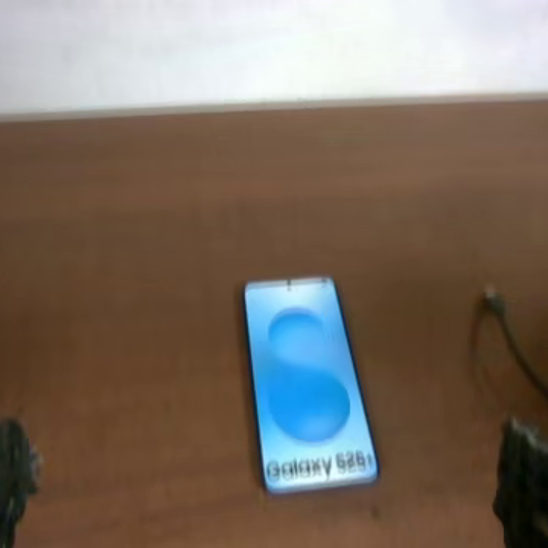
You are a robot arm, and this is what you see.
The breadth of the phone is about 72 millimetres.
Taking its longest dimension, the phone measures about 157 millimetres.
